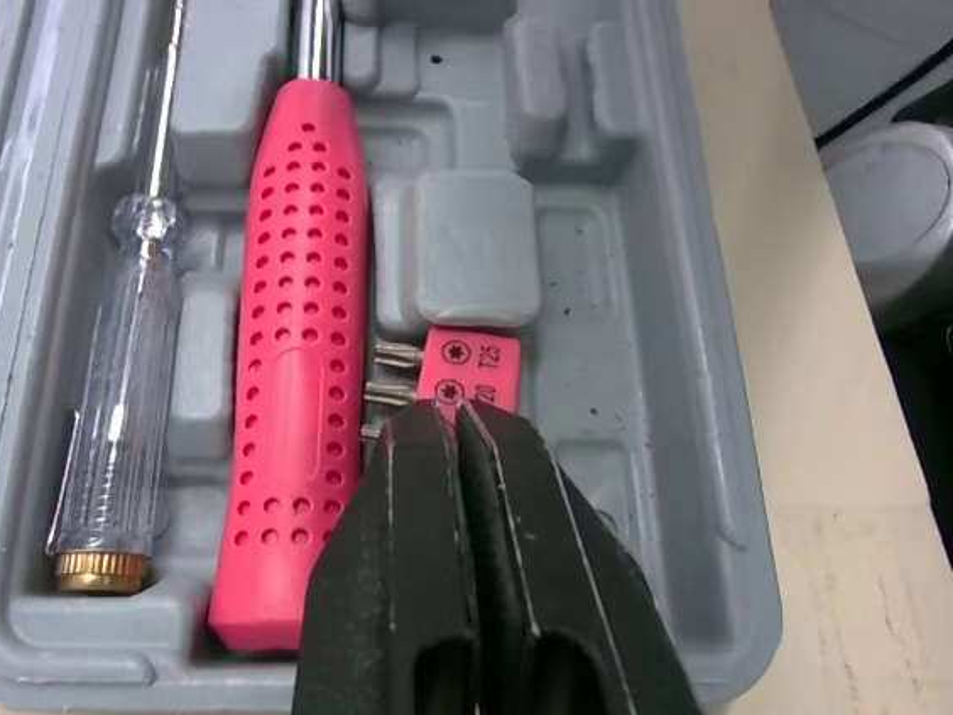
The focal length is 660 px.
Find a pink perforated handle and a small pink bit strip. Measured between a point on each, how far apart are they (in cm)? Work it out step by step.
Pink perforated handle: pixel (303, 340), depth ≈ 11.1 cm
Small pink bit strip: pixel (468, 364), depth ≈ 11.5 cm
Difference across the image ≈ 2.8 cm
Depth difference = 11.5 - 11.1 = 0.4 cm
Distance = √(difference across the image² + depth difference²) = √(2.8² + 0.4²) = 2.8 cm
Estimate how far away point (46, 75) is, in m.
0.121
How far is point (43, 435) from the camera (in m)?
0.104
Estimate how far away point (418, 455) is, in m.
0.081
